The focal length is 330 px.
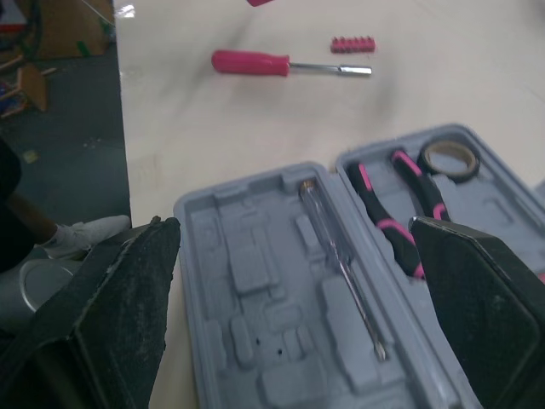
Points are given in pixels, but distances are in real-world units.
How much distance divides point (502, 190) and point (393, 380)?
0.156 meters

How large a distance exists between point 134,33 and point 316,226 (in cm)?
36.7

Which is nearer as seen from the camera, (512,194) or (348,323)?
(348,323)

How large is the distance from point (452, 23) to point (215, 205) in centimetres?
35.6

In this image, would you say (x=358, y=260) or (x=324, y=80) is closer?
(x=358, y=260)

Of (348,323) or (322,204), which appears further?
(322,204)

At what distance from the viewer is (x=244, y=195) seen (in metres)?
0.253

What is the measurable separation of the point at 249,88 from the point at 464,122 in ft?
0.664

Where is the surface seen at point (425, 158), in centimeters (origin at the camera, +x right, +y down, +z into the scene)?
(11.8, -3.8, 25.9)

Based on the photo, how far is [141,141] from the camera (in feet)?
1.026

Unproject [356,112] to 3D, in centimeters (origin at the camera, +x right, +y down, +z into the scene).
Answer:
(7.6, -8.5, 30.5)

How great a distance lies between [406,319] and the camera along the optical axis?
187 millimetres

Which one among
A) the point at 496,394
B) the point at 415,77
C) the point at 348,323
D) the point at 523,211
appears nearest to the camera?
the point at 496,394

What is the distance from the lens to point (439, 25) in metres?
0.385

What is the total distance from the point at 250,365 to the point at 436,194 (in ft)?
0.551

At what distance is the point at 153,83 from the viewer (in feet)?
1.191

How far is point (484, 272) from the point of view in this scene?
67 millimetres

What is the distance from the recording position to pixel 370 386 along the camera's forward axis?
0.559 ft

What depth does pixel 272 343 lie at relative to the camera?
187 mm

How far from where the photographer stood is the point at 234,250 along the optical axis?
0.224 m

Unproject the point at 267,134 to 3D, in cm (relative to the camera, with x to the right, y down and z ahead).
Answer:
(-0.5, -6.4, 29.9)

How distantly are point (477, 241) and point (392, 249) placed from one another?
0.151m

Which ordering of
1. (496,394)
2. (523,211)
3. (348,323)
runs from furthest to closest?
1. (523,211)
2. (348,323)
3. (496,394)
